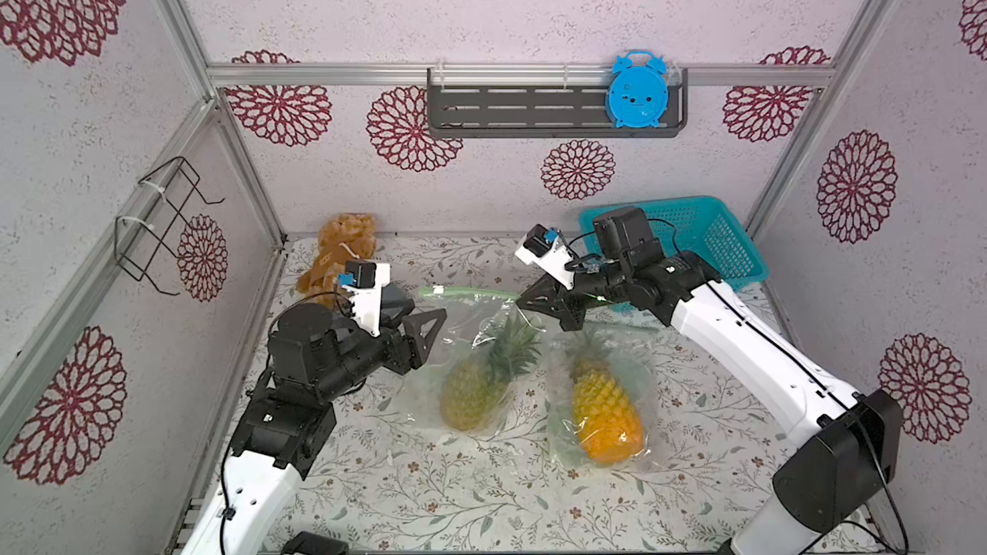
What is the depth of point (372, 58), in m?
0.937
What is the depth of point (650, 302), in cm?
57.2
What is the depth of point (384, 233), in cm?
128.0
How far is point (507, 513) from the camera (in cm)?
83.0
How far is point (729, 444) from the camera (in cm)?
90.6
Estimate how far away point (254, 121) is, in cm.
103.7
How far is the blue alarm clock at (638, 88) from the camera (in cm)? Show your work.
Endpoints: (607, 88), (668, 88)
Actual span: about 10.8 cm
Span in pixels = 668 - 607 = 61 px
Focal length: about 500 px
Depth = focal length * actual span / span in pixels = 500 * 10.8 / 61 = 88.5 cm
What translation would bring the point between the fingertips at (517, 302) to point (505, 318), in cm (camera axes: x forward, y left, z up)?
-1.0, 1.8, -2.4
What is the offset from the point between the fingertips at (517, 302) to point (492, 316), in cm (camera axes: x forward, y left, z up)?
-1.4, 3.8, -2.0
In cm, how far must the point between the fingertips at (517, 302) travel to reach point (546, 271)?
10.5
